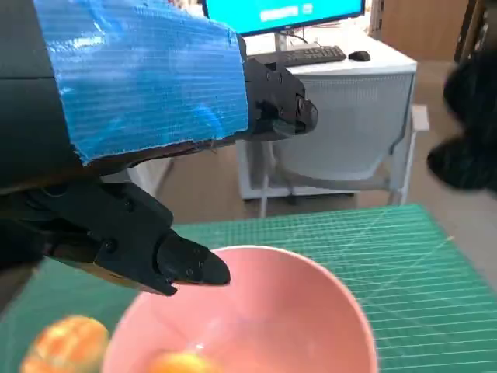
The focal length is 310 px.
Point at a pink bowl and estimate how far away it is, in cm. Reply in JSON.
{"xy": [255, 311], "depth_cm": 31.8}
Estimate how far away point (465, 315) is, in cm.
32.3
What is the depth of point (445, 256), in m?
0.394
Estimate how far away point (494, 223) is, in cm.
135.2
